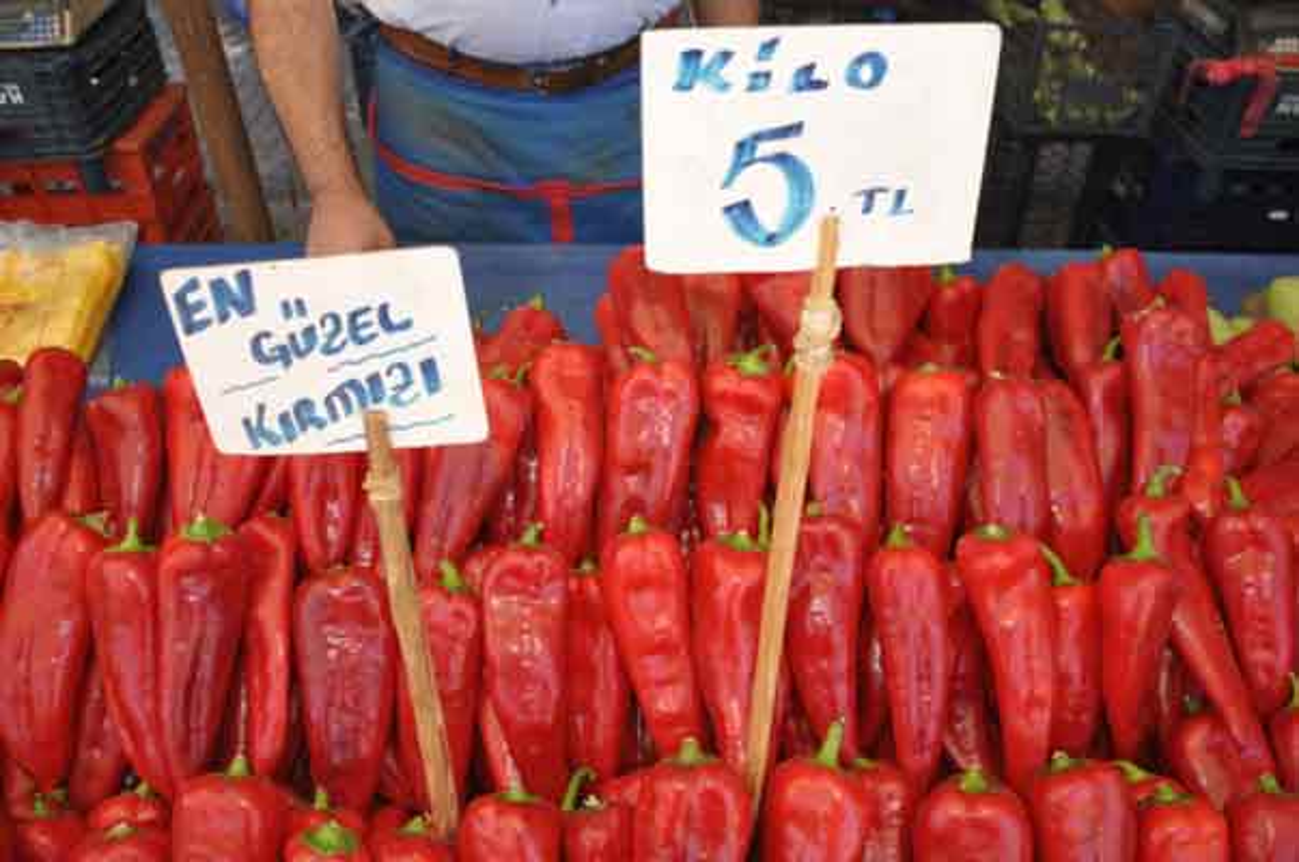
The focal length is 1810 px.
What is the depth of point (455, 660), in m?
1.11
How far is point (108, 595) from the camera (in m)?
1.10
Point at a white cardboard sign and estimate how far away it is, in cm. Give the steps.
Pixel: (815, 145)
Opposite edges: (647, 162), (987, 123)
Span in the image = sqrt((987 - 647)^2 + (162 - 123)^2) = 342 px
Actual span: about 18.9 cm
Depth = focal length * actual span / span in the image = 1810 * 18.9 / 342 = 100.0 cm
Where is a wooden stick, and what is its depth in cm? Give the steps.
Pixel: (793, 496)
Opposite edges: (755, 802), (832, 216)
Span in the image = sqrt((832 - 755)^2 + (802 - 216)^2) = 591 px
Actual span: about 32.3 cm
Depth = focal length * actual span / span in the image = 1810 * 32.3 / 591 = 98.9 cm
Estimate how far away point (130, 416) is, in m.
1.21
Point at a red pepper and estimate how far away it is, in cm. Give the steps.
Pixel: (528, 660)
Opposite edges: (528, 531), (541, 796)
Span in the image = sqrt((541 - 528)^2 + (796 - 531)^2) = 265 px
Actual span: about 16.2 cm
Depth = focal length * actual span / span in the image = 1810 * 16.2 / 265 = 110.6 cm
